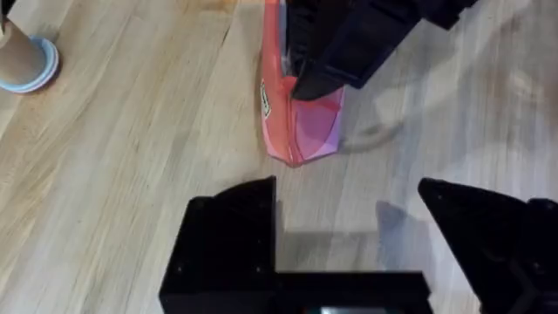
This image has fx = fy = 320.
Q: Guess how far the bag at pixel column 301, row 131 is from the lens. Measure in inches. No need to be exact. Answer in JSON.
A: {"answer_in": 11}
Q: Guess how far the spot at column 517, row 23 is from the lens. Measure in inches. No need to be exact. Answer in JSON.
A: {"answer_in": 15}
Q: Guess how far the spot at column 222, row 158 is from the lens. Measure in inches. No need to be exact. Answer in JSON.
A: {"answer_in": 14}
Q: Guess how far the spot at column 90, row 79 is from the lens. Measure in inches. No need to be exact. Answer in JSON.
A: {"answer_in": 16}
